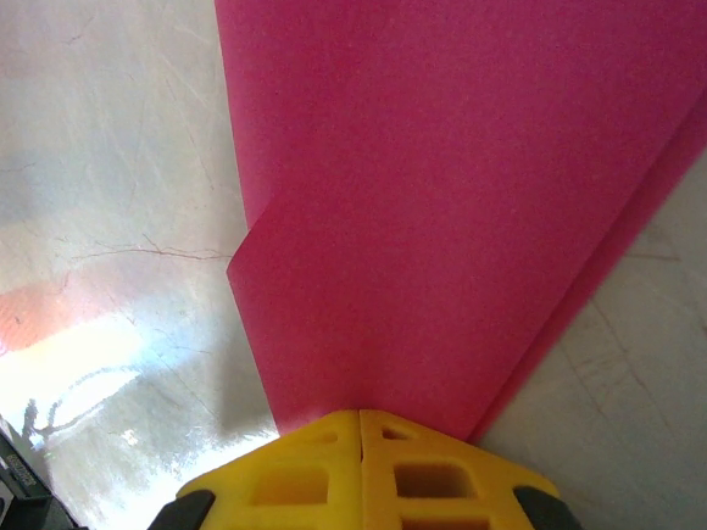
1. Which one is farther, camera-wise: pixel (x=120, y=274) or pixel (x=488, y=250)?
It would be pixel (x=120, y=274).
2. Would you say pixel (x=329, y=206) lies more than 61 mm from where the camera is?
yes
3. Pixel (x=120, y=274) is how far from pixel (x=232, y=336)?
roughly 52 mm
4. Which has the larger depth value, pixel (x=232, y=336) or pixel (x=311, y=196)?
Pixel (x=232, y=336) is more distant.
5. What distance is there between pixel (x=139, y=152) and pixel (x=489, y=418)?
Around 95 mm.
6. Of pixel (x=139, y=152) and pixel (x=489, y=418), which sits deeper in the scene?
Farther: pixel (x=139, y=152)
